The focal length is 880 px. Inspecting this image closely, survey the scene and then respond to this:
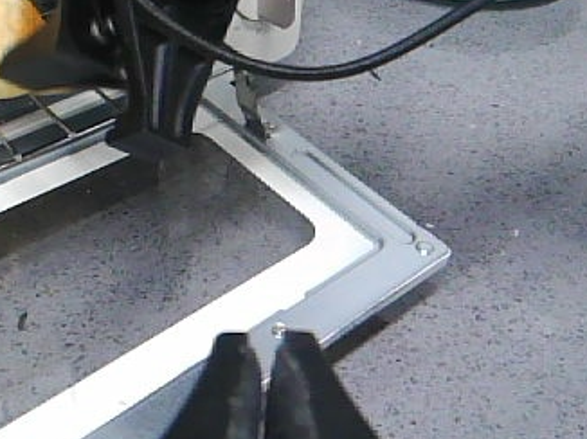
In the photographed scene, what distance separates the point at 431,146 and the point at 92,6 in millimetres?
230

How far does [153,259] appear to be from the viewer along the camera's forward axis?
39.0cm

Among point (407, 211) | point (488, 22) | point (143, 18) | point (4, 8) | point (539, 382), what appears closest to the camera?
point (143, 18)

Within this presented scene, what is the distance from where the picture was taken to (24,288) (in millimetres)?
372

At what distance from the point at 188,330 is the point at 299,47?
26.1 centimetres

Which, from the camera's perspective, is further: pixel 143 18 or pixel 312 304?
pixel 312 304

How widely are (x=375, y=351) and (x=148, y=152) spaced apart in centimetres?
13.6

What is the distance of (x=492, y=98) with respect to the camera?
1.660ft

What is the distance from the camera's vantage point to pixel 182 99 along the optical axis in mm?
270

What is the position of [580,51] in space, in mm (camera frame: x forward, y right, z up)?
(551, 178, 105)

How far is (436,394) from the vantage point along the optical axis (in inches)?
13.75

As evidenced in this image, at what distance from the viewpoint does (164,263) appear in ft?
1.276

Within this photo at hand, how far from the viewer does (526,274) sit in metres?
0.401

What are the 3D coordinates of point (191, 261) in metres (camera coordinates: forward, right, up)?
(0.391, -0.045, -0.018)

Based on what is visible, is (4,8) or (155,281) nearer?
(4,8)

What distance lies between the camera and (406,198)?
43.5 centimetres

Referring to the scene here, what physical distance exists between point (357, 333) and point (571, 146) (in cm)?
18.2

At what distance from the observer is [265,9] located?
425 mm

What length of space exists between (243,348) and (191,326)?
219 mm

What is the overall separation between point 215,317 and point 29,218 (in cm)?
12.6

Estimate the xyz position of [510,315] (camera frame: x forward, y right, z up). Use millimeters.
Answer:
(383, 91, -40)

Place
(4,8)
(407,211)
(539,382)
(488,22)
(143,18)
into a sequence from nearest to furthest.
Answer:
1. (143,18)
2. (4,8)
3. (539,382)
4. (407,211)
5. (488,22)

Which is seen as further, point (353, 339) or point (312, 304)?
point (353, 339)
